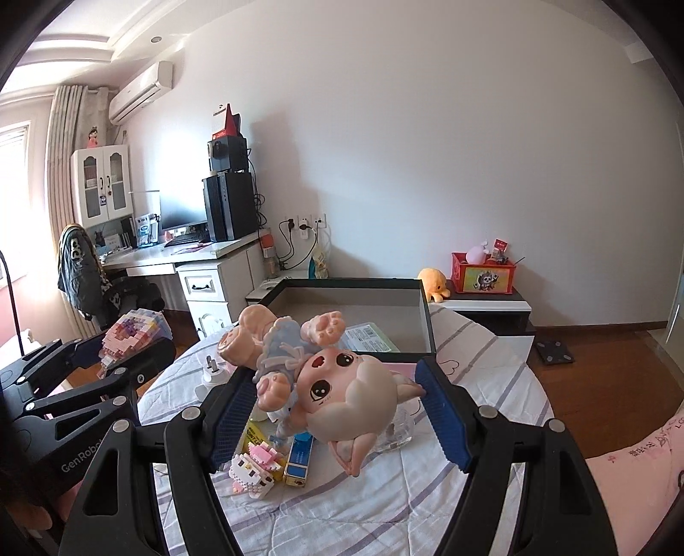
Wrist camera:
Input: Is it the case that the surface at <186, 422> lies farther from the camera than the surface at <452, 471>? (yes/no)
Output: no
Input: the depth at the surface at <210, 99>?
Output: 1.32 metres
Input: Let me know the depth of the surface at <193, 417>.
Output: 0.07 metres
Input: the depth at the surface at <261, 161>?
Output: 1.43 metres
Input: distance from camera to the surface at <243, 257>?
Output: 1.33 metres
